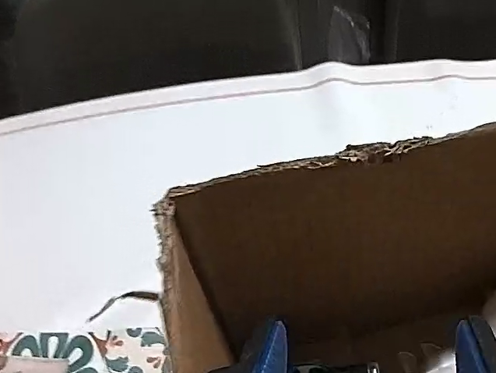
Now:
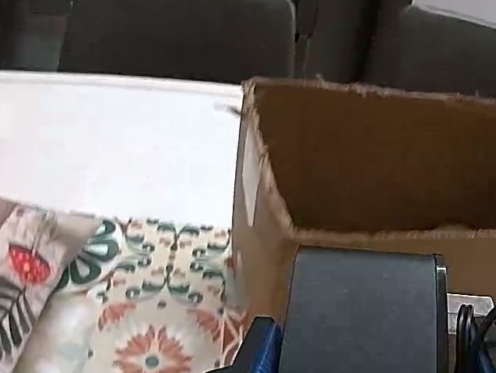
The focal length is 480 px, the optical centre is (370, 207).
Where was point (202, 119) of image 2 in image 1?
[180, 136]
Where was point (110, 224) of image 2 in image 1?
[86, 344]
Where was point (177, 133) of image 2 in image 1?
[152, 176]
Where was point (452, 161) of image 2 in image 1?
out of view
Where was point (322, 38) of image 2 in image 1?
out of view
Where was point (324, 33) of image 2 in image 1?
out of view
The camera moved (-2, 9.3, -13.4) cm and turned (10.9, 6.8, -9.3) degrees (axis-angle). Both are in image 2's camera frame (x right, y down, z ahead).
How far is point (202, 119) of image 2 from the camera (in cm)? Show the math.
Same point in image 1: (180, 136)
Lens distortion: too large to triangulate
Depth by eye ≈ 53.6 cm
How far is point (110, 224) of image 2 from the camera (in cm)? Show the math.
Same point in image 1: (86, 344)
Lens distortion: too large to triangulate
Depth by eye ≈ 36.6 cm
